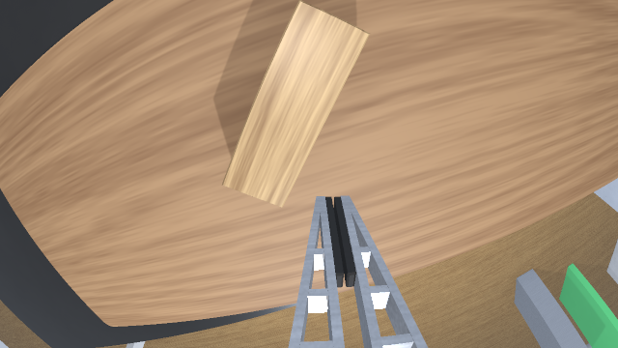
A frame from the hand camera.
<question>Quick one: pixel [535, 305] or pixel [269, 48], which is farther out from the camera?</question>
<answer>pixel [535, 305]</answer>
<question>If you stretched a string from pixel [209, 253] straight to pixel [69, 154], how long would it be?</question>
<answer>approximately 0.141 metres</answer>
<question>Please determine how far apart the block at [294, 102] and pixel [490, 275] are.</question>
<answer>approximately 1.594 metres</answer>
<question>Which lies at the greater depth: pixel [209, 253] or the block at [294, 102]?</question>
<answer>pixel [209, 253]</answer>
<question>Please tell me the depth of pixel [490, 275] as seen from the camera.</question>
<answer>approximately 1.303 metres</answer>
